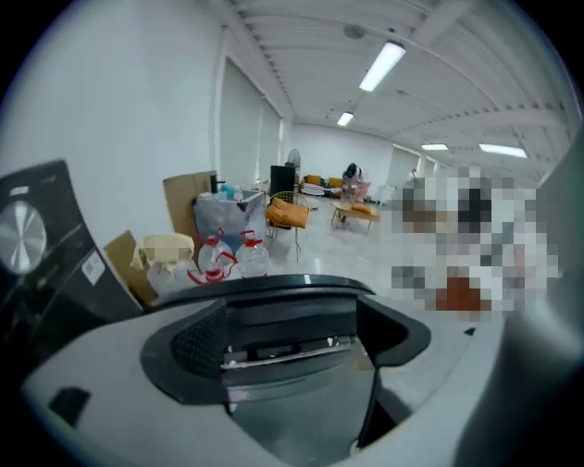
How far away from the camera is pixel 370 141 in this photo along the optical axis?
4.38 m

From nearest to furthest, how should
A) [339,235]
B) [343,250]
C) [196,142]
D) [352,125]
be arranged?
[196,142], [343,250], [339,235], [352,125]

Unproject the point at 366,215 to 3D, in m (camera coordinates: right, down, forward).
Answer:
(1.370, -0.335, 2.361)

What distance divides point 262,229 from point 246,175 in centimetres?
160.4

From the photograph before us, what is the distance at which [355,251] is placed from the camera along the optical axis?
206.5 centimetres

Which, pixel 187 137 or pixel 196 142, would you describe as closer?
pixel 187 137

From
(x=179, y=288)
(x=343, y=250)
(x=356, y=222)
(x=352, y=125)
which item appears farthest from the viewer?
(x=352, y=125)

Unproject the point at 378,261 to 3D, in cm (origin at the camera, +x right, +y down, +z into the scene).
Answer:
(129.2, 41.9, 186.7)

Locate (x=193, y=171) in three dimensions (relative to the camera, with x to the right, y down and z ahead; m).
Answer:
(-0.862, -0.540, 1.020)

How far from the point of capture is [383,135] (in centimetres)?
404.1

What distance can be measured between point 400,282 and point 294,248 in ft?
4.92

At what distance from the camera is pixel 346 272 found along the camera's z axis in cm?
162.6

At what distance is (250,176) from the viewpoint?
2714 mm

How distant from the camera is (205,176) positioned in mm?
1136

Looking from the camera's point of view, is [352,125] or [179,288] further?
[352,125]

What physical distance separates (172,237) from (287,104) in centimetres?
452.9

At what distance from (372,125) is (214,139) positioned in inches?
200.27

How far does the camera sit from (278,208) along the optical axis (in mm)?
1659

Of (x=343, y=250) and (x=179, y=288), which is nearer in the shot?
(x=179, y=288)

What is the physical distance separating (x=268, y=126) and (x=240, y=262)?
11.791 ft

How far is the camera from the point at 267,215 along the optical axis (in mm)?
1602

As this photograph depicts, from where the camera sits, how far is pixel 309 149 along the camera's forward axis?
4938 millimetres

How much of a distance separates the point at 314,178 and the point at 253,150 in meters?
3.35
